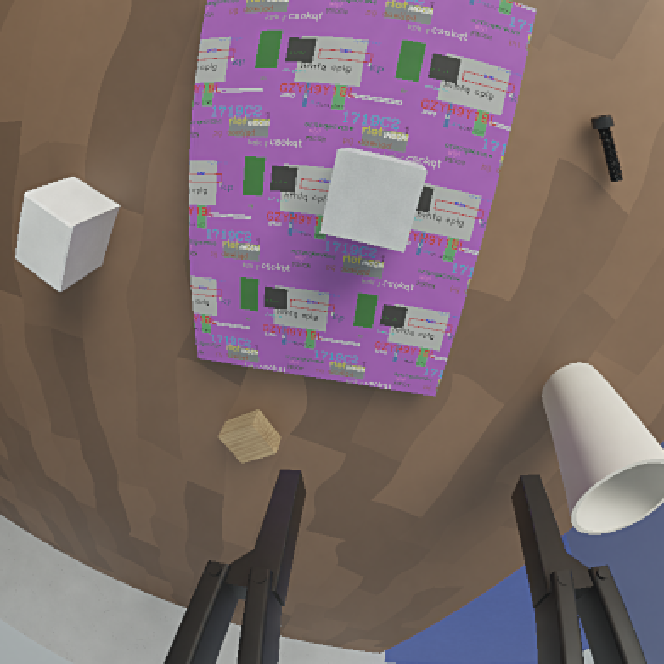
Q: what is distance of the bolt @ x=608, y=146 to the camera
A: About 0.146 meters.
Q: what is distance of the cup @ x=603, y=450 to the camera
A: About 0.148 meters.
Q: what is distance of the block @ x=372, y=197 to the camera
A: About 0.148 meters.
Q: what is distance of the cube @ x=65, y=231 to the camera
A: About 0.175 meters.
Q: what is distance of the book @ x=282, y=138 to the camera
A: About 0.173 meters.
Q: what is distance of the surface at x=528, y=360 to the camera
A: About 0.224 meters.
